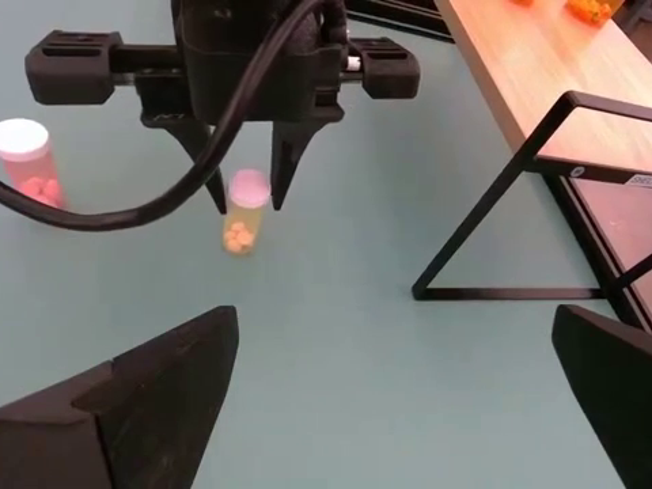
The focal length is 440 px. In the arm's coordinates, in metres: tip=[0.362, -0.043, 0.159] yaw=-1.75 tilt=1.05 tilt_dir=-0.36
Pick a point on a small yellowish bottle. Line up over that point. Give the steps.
Small yellowish bottle: at (243, 205)
Going straight down, the gripper lands at: (280, 462)
Offset right in the picture ≈ -0.045 m
Offset up in the picture ≈ 0.131 m
Picture right, in the arm's axes = (cos(yaw), sin(yaw)) = (cos(-1.75), sin(-1.75)) = (-0.178, -0.984)
Picture up, in the arm's axes = (-sin(yaw), cos(yaw)) = (0.984, -0.178)
Move = offset right × picture right + offset up × picture up = -0.045 × (-0.178, -0.984) + 0.131 × (0.984, -0.178) = (0.137, 0.021) m
New position = tip + move = (0.362, -0.043) + (0.137, 0.021) = (0.499, -0.022) m
Length of the move = √(0.137² + 0.021²) = 0.139 m
Already lined up (within 0.02 m)? 0.139 ≥ 0.02, so no
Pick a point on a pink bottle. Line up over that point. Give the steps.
Pink bottle: at (23, 150)
Going straight down, the gripper lands at: (280, 462)
Offset right in the picture ≈ -0.160 m
Offset up in the picture ≈ 0.126 m
Picture right, in the arm's axes = (cos(yaw), sin(yaw)) = (cos(-1.75), sin(-1.75)) = (-0.178, -0.984)
Picture up, in the arm's axes = (-sin(yaw), cos(yaw)) = (0.984, -0.178)
Move = offset right × picture right + offset up × picture up = -0.160 × (-0.178, -0.984) + 0.126 × (0.984, -0.178) = (0.152, 0.135) m
New position = tip + move = (0.362, -0.043) + (0.152, 0.135) = (0.514, 0.092) m
Length of the move = √(0.152² + 0.135²) = 0.203 m
Already lined up (within 0.02 m)? 0.203 ≥ 0.02, so no
